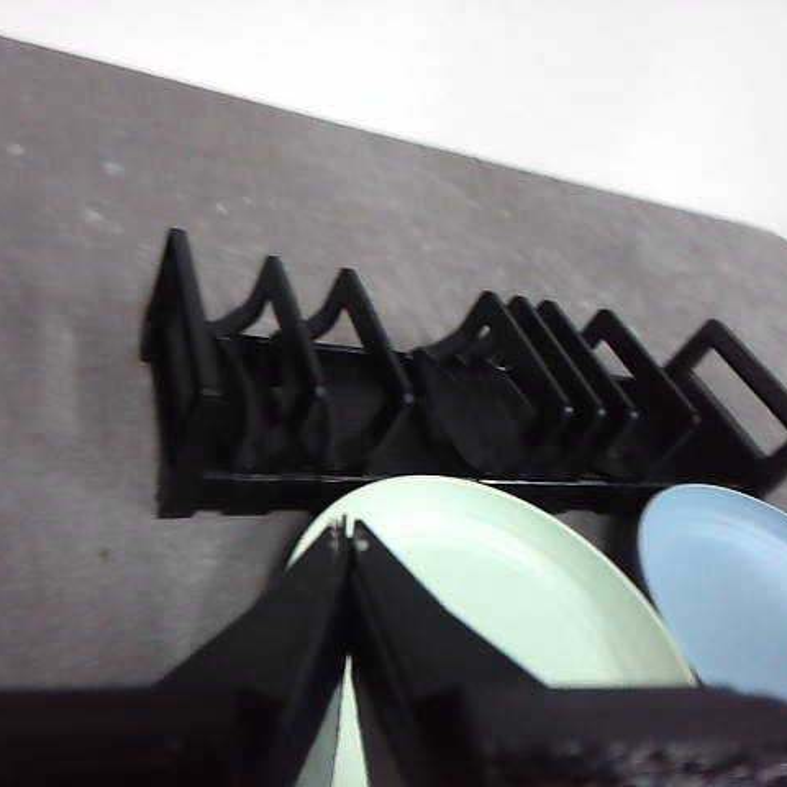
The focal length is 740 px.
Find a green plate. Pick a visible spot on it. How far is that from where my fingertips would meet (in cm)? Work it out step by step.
Where the fingertips would meet: at (346, 544), depth ≈ 13.3 cm
Green plate: at (504, 564), depth ≈ 38.1 cm
Ahead = object depth - fingertip depth = 38.1 - 13.3 = 24.8 cm
Right of the fingertips ≈ 8.0 cm
Down from the fingertips ≈ 6.0 cm
Distance = √(ahead² + right² + down²) = √(24.8² + 8.0² + 6.0²) = 26.7 cm
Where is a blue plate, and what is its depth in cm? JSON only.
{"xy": [755, 594], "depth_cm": 44.5}
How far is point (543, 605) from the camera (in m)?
0.37
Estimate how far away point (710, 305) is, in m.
0.76
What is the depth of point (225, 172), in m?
0.59
